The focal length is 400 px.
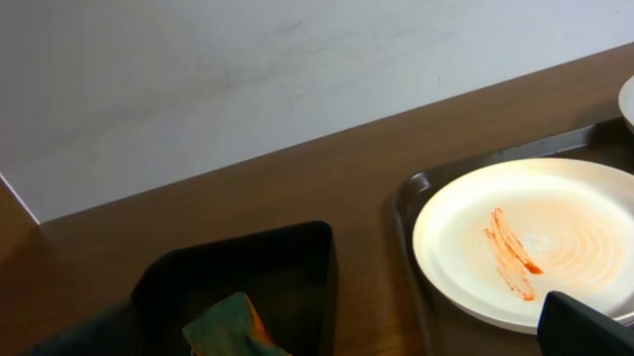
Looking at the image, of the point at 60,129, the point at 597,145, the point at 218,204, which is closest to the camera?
the point at 597,145

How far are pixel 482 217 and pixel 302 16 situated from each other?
370 millimetres

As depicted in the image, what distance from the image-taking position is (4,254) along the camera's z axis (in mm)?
661

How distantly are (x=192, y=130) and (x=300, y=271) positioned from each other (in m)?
0.359

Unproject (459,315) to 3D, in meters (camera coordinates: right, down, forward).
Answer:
(0.101, 0.098, 0.280)

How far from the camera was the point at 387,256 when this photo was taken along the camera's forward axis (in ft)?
1.179

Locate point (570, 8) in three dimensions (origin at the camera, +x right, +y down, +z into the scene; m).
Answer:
(0.360, -0.242, 0.543)

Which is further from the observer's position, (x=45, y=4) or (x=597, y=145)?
(x=45, y=4)

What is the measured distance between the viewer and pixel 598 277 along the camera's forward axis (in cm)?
26.3

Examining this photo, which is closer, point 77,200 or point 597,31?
point 597,31

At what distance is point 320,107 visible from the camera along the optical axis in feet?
2.043

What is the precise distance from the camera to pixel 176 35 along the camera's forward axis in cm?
57.4

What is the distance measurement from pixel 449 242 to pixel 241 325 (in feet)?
0.602

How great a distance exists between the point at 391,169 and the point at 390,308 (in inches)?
8.38

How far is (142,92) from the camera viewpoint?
61.6 centimetres

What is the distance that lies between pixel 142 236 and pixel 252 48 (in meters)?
0.300

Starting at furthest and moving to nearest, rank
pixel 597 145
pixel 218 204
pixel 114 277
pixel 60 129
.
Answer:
pixel 60 129 > pixel 218 204 > pixel 114 277 > pixel 597 145

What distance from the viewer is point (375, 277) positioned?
34.2 centimetres

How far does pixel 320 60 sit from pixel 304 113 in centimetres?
8.6

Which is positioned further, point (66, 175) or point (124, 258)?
point (66, 175)

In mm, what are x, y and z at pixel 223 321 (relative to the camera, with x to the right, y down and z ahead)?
(-71, 110, 315)

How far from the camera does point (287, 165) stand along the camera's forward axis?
0.597 metres

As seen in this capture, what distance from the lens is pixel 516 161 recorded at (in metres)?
0.374
